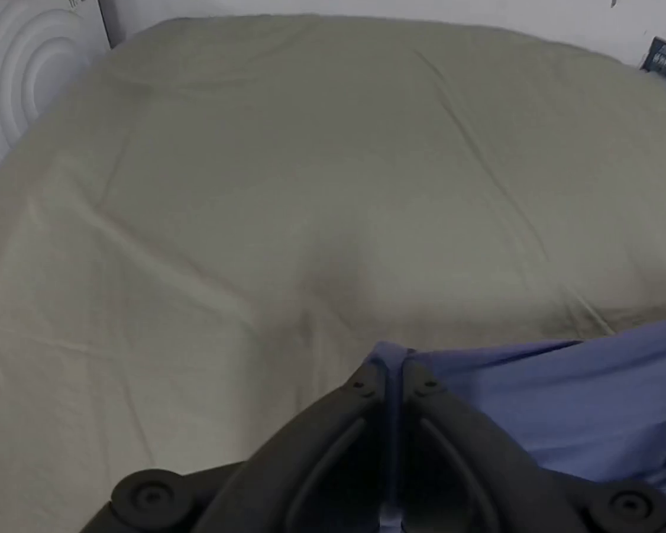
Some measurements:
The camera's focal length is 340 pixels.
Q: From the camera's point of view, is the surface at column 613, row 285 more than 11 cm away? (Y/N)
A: Y
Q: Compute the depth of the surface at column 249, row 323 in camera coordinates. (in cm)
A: Somewhere near 25 cm.
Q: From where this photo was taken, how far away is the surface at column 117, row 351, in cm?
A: The camera is 24 cm from the surface at column 117, row 351.
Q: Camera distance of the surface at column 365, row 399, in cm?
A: Looks like 9 cm.
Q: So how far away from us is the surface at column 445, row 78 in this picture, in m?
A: Estimated at 0.45 m.
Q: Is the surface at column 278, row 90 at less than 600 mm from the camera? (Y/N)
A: Y
